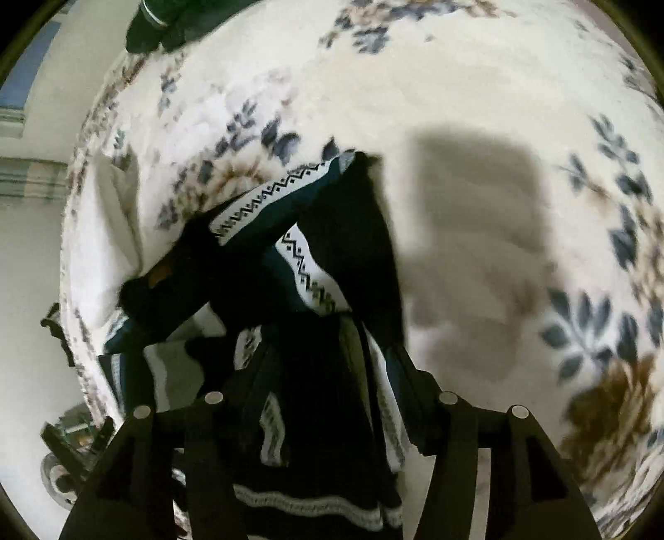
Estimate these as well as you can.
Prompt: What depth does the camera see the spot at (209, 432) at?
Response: about 57 millimeters

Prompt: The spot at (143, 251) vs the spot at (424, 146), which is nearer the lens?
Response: the spot at (424, 146)

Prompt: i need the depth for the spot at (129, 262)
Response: about 260 millimeters

